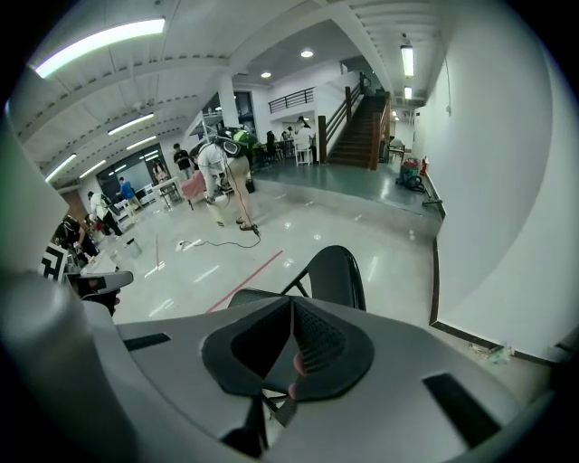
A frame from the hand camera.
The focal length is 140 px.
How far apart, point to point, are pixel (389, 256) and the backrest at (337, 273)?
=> Between pixel (389, 256) and the backrest at (337, 273), the distance is 1.24 m.
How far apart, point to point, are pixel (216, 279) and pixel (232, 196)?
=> Between pixel (216, 279) and pixel (232, 196), the distance is 2.29 m.
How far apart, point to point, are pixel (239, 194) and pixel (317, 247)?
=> Between pixel (239, 194) and pixel (317, 247), the distance is 1.06 m.
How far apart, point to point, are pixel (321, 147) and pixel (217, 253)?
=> Between pixel (321, 147) and pixel (217, 253), the distance is 3.55 m.
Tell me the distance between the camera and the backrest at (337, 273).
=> The depth of the backrest at (337, 273) is 0.28 m.
